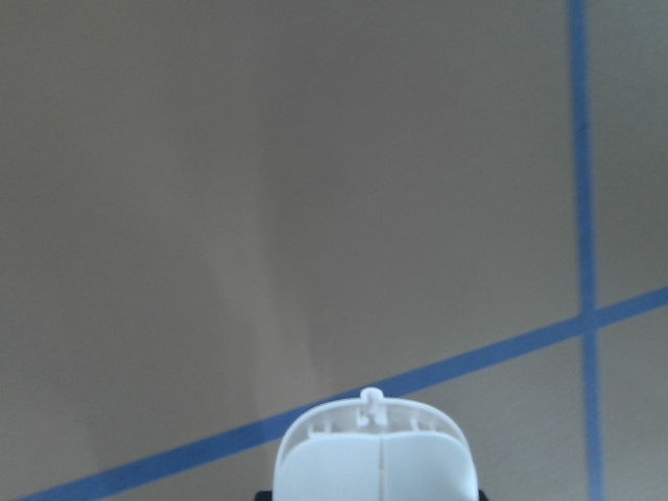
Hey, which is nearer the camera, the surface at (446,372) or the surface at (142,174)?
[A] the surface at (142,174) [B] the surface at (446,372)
[A] the surface at (142,174)
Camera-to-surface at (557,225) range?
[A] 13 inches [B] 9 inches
[B] 9 inches
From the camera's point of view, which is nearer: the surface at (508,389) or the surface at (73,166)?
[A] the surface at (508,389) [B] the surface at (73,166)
[B] the surface at (73,166)
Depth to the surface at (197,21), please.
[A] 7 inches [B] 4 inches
[A] 7 inches
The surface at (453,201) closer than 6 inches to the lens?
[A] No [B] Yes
[A] No
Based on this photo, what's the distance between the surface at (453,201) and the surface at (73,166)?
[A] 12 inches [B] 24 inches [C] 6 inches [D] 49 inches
[C] 6 inches
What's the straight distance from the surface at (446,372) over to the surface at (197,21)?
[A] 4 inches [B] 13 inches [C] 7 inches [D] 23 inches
[C] 7 inches
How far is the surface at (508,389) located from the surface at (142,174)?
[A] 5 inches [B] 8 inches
[B] 8 inches
